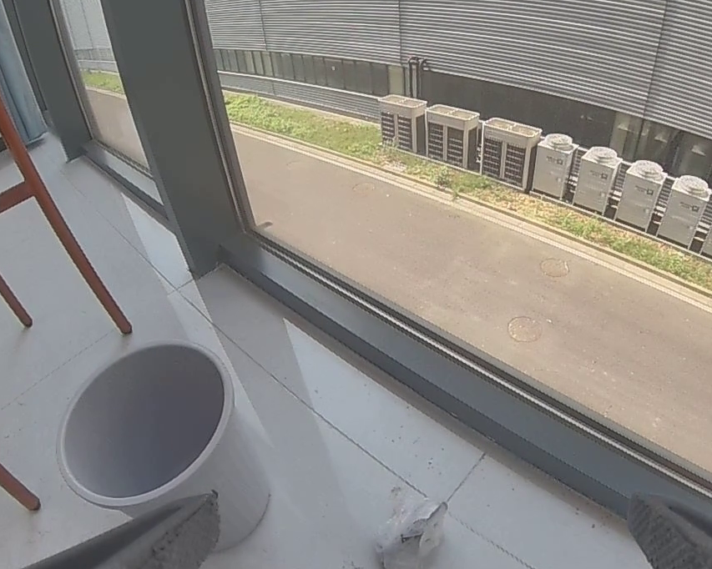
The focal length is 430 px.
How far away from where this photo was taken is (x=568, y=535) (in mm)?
507

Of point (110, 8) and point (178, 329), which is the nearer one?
point (110, 8)

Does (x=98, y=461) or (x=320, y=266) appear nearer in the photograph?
(x=98, y=461)

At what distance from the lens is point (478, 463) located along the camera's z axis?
620 mm

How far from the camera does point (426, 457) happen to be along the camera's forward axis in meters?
0.643

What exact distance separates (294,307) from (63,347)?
0.570m

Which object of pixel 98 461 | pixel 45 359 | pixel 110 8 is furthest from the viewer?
pixel 45 359

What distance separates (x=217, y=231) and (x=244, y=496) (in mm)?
683

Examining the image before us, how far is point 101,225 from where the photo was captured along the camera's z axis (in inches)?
54.25

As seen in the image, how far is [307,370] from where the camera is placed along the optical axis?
809 millimetres

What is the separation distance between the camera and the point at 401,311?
0.818 meters

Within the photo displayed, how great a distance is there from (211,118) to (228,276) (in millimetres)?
370

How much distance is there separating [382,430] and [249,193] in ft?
2.137

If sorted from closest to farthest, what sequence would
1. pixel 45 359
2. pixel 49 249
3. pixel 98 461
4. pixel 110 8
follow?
pixel 98 461 < pixel 110 8 < pixel 45 359 < pixel 49 249

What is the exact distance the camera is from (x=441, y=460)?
634 mm

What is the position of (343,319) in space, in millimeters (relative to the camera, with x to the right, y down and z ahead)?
(-25, 66, 825)

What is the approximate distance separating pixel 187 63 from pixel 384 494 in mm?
879

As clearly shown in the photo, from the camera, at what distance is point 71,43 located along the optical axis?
5.510 feet

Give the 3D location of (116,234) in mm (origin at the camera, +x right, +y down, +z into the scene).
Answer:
(-764, -159, 1312)

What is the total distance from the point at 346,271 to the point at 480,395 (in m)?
0.392

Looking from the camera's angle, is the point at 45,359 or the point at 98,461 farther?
the point at 45,359

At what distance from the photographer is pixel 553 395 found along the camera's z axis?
0.637 metres

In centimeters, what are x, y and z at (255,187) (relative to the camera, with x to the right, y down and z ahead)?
(-23.9, -22.7, 101.4)
